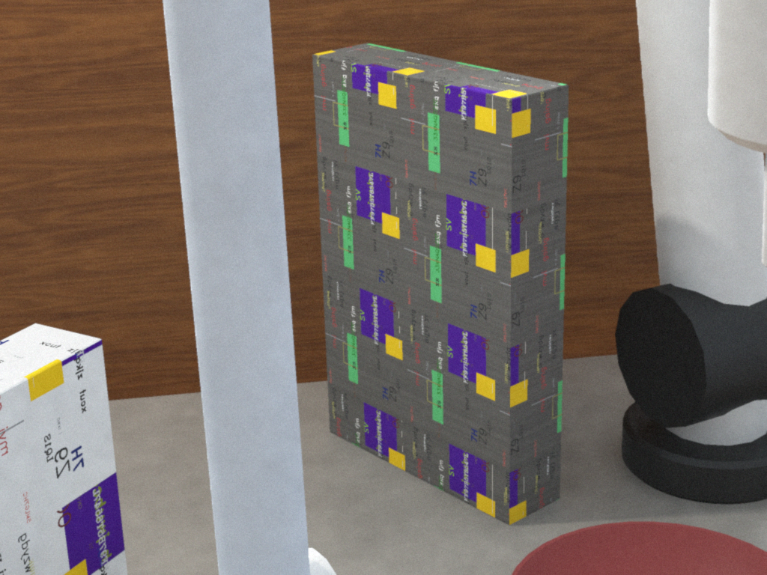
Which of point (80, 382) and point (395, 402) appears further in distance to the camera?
point (395, 402)

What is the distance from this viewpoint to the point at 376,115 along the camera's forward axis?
0.99 metres

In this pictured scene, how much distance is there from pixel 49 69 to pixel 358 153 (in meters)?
0.32

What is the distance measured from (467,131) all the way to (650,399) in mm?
260

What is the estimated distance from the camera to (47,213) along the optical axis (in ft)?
4.00

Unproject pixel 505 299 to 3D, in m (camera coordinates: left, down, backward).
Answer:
(-0.082, 0.008, -0.942)

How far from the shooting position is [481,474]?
101.0cm

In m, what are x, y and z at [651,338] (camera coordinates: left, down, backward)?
(-0.195, 0.037, -1.024)

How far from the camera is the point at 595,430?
3.723 ft

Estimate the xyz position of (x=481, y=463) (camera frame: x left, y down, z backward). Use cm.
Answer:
(-7.0, 12.6, -100.7)

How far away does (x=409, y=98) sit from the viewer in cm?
96.1

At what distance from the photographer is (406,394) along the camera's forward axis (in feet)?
3.45

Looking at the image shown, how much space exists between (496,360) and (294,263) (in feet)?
1.16

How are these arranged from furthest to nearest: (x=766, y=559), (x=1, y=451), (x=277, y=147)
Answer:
(x=766, y=559) > (x=1, y=451) > (x=277, y=147)

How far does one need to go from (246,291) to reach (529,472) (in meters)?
0.45

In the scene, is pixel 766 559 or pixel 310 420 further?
pixel 310 420

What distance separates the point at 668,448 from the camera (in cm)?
103.0

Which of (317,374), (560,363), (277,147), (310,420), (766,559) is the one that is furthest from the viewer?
(317,374)

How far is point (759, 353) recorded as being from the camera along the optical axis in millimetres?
996

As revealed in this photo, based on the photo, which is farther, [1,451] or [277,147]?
[1,451]

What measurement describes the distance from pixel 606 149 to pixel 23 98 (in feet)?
1.69

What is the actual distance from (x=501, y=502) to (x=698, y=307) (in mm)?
196

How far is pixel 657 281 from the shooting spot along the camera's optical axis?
1.33 m
